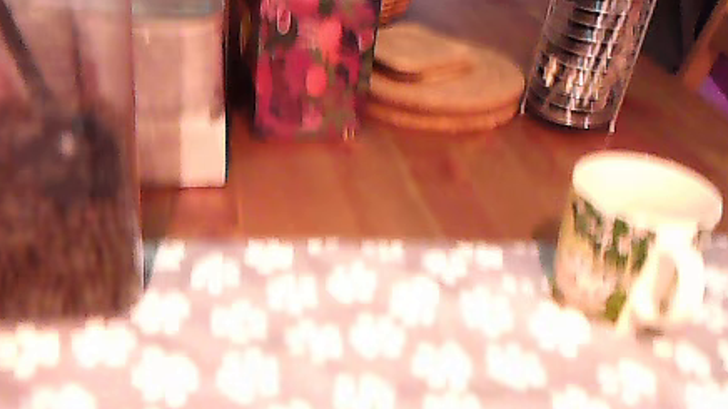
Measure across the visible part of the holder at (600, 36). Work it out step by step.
Real size ≈ 8.6 cm
Edges: (545, 19), (638, 49)
Size in the image = √((638 − 545)² + (49 − 19)²) = 98 px
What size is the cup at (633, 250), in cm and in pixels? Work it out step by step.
Real size ≈ 10.8 cm
Edges: (617, 325), (654, 157)
Size in the image = √((654 − 617)² + (325 − 157)²) = 172 px
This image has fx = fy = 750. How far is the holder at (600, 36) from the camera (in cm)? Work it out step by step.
Depth = focal length × real size ÷ size in the image = 750 × 8.6 ÷ 98 = 65.8 cm
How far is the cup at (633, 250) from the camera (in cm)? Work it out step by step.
Depth = focal length × real size ÷ size in the image = 750 × 10.8 ÷ 172 = 47.1 cm
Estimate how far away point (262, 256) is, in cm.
47.7
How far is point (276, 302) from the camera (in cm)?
43.8
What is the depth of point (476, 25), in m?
0.939
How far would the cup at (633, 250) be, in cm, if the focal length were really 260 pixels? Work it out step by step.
Depth = focal length × real size ÷ size in the image = 260 × 10.8 ÷ 172 = 16.3 cm
